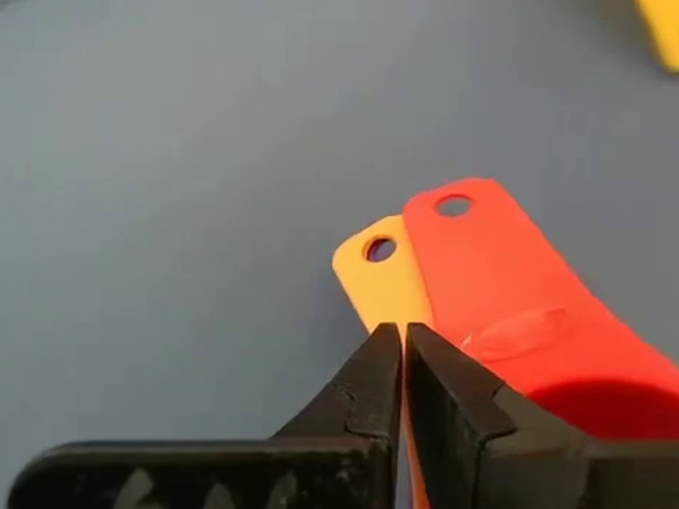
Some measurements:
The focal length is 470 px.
(1) Estimate the camera's range to the spot at pixel <475, 321>. (Unit: centimetres) Format: JSON
Solution: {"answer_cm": 10.8}
(2) I'm trying to figure out if the spot at pixel <51, 150> or the spot at pixel <391, 406> is closer to the camera. Which? Format: JSON
Solution: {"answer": "spot at pixel <391, 406>"}
(3) Distance of the spot at pixel <560, 25> from the lens (centimetres)? Format: JSON
Solution: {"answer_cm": 16.7}
(4) Can you tell how far the spot at pixel <393, 51> is from the camera (centimetres)? Format: JSON
Solution: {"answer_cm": 16.6}
(5) From this vantage point, how far off is the spot at pixel <6, 152> (centimetres)? Format: JSON
Solution: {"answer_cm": 16.2}
(6) How far is the spot at pixel <444, 193> from me, looking through this camera (centimetres)? Format: JSON
Solution: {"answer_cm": 15.3}
